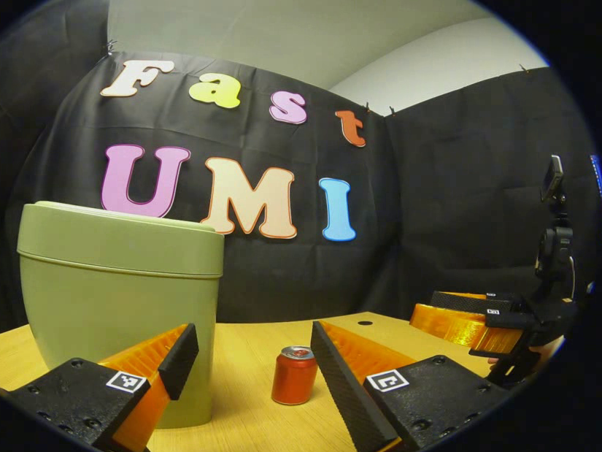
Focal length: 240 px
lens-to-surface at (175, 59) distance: 0.674 m
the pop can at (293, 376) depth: 0.244 m
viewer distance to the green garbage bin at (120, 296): 0.123 m
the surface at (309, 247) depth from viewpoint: 0.835 m
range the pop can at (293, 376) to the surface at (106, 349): 0.225 m
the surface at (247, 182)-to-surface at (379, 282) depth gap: 0.186 m
